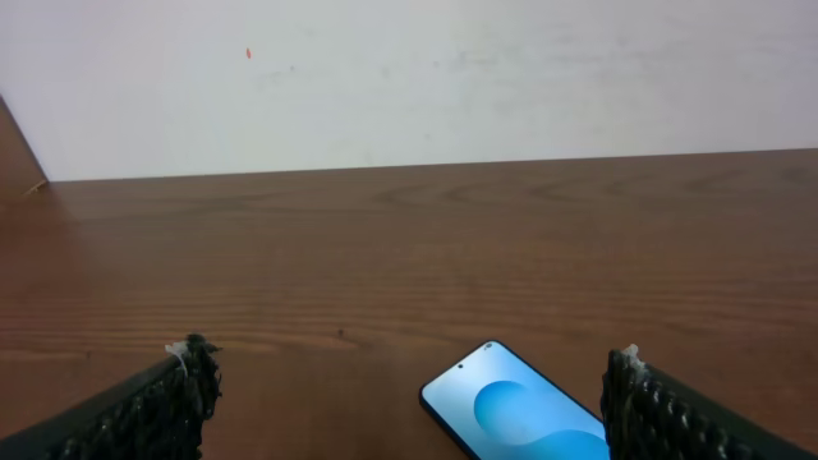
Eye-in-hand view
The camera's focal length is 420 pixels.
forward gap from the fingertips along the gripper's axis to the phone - 11 cm.
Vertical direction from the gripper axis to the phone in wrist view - Down.
